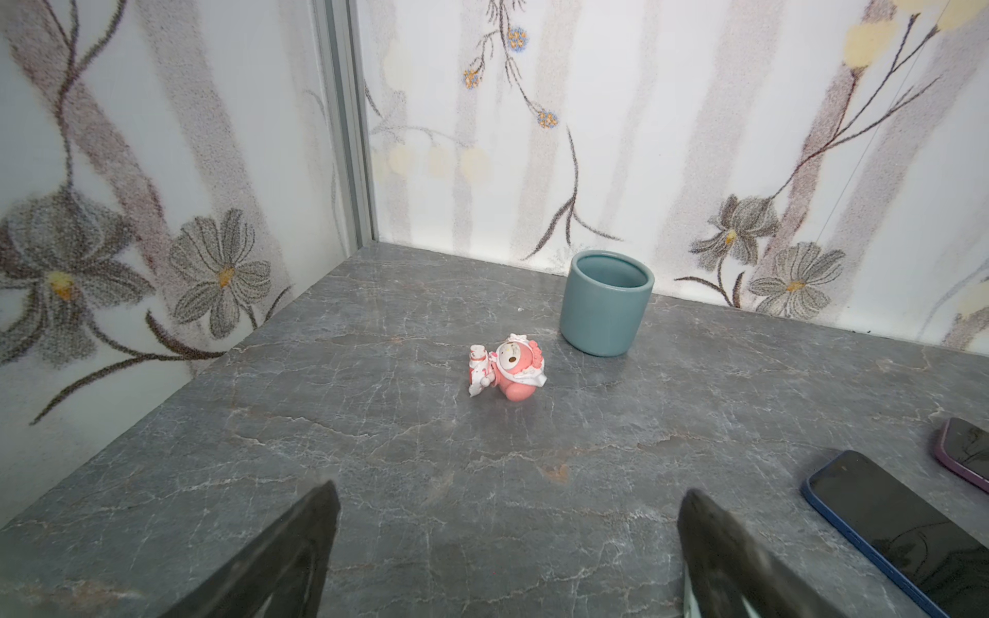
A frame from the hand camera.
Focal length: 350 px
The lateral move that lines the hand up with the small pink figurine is 0.005 meters right.
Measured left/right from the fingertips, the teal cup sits 0.091 meters right.
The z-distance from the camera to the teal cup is 0.297 meters.
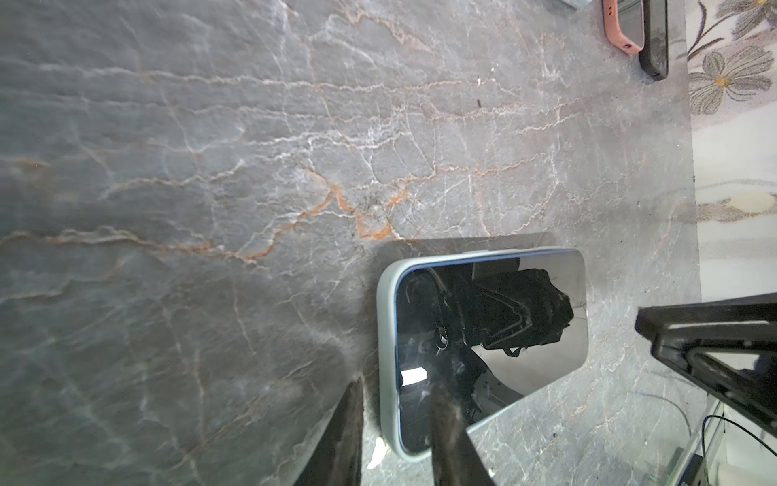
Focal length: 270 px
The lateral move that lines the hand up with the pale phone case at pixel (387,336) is 0.003 meters left.
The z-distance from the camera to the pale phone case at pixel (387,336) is 0.103 meters.
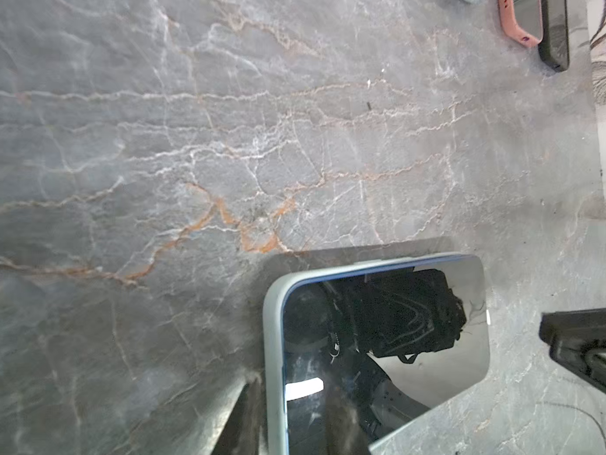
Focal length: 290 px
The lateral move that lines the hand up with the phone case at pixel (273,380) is 0.006 meters left.
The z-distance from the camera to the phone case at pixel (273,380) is 0.108 meters.
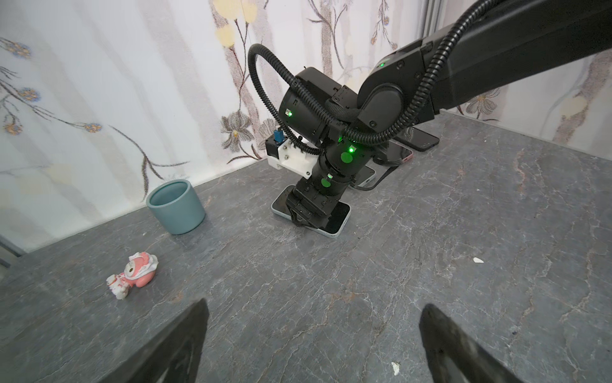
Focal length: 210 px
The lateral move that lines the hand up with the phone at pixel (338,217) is 0.051 meters right.
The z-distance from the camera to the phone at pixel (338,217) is 0.399 meters.
